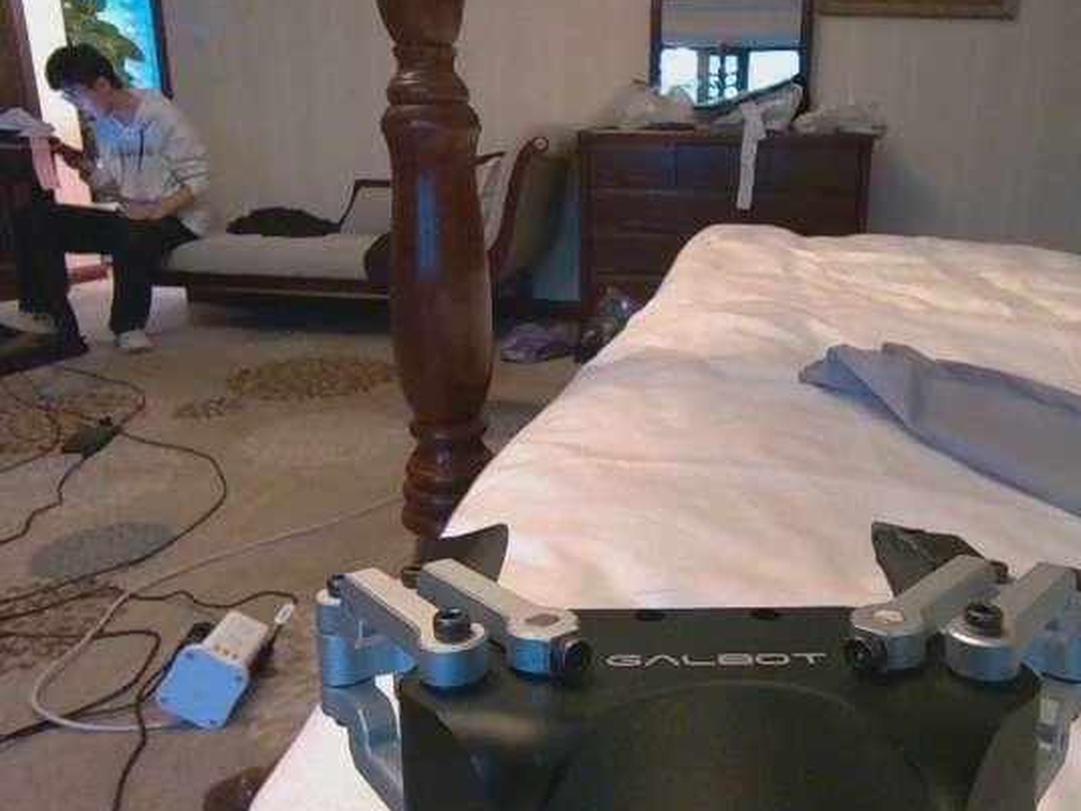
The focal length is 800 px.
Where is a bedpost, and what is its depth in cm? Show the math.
Pixel: (440, 305)
Edges: (395, 200), (477, 195)
Apparent span = √((477 - 395)² + (200 - 195)²) = 82 px
Real span ≈ 7.5 cm
Depth = focal length · real span / apparent span = 800 · 7.5 / 82 = 73.2 cm
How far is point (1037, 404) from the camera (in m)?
0.539
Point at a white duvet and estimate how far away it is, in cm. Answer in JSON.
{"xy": [688, 477], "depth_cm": 41.1}
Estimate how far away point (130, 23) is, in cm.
422.9
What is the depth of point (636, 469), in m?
0.422
